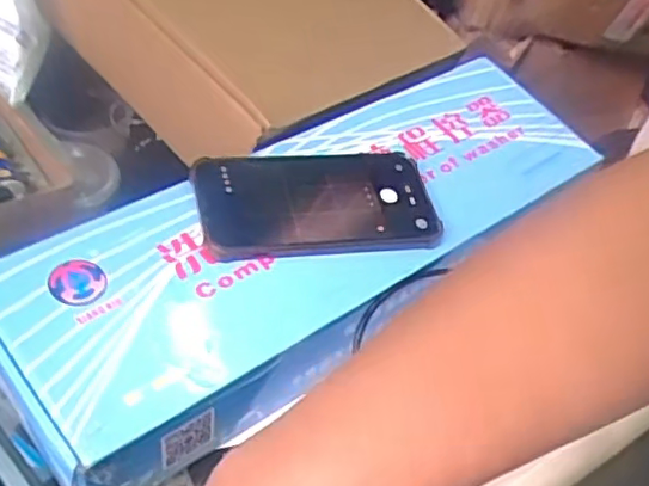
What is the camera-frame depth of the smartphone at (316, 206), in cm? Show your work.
Edges: (197, 209), (428, 193)
Actual size parallel to the image plane ~ 15.6 cm
Apparent size = sqrt((428 - 197)**2 + (209 - 193)**2) = 232 px
Focal length ~ 740 px
Distance = focal length * actual size / apparent size = 740 * 15.6 / 232 = 49.8 cm
